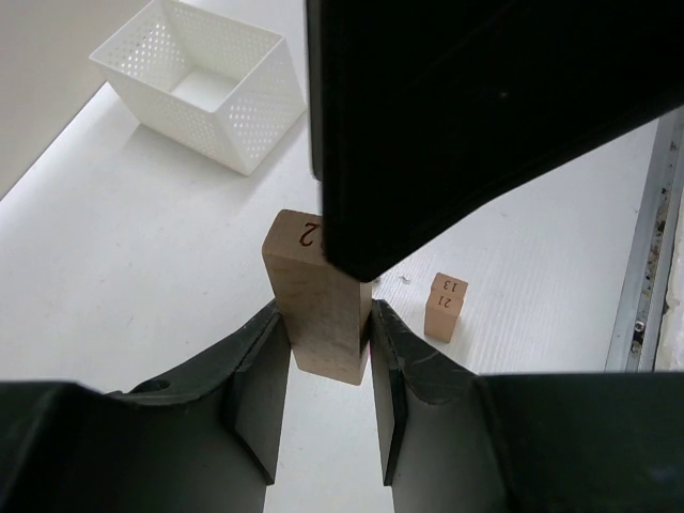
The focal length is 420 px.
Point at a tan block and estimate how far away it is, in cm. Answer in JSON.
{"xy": [442, 307], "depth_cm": 30.6}
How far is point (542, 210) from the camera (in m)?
0.411
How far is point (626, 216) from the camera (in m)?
0.396
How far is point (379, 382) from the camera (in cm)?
11.4
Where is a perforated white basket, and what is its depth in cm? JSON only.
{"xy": [205, 77], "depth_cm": 56.4}
